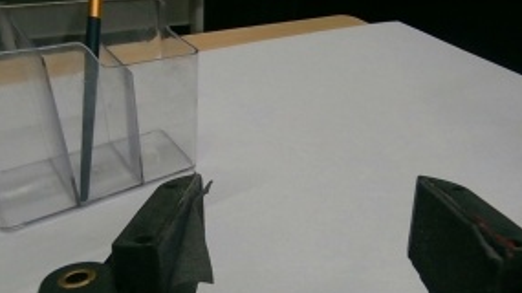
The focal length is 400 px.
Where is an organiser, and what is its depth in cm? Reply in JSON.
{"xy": [8, 65], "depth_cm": 17.5}
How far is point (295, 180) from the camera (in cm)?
29.2
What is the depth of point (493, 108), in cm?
43.1
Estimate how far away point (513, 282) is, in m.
0.070
